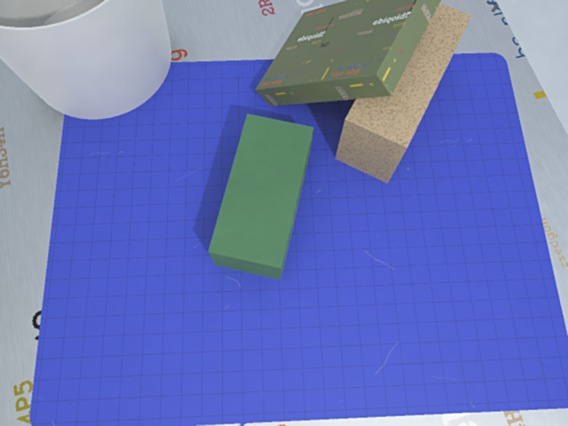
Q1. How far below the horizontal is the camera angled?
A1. About 71°

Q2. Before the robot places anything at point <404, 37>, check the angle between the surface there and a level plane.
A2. About 47°

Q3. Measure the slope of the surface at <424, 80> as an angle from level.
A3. About 0°

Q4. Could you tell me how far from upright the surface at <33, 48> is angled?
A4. About 1°

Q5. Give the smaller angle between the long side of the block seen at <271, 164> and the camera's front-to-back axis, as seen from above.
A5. About 11°

